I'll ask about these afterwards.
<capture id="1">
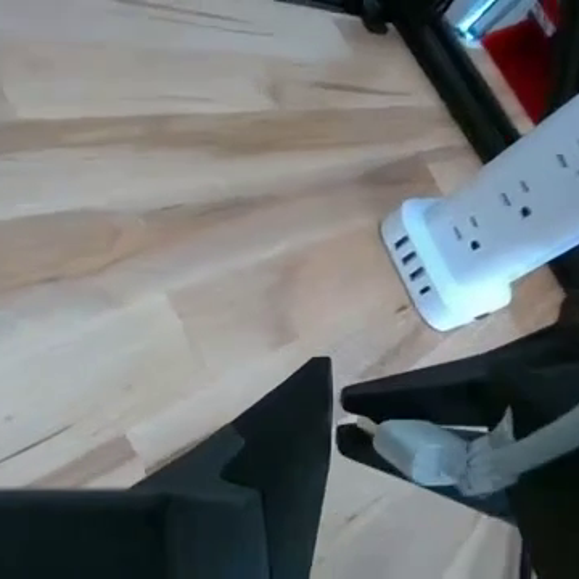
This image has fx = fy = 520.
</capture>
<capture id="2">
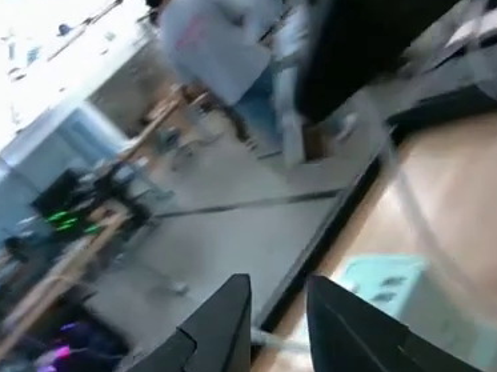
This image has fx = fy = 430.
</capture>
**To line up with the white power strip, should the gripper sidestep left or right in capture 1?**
right

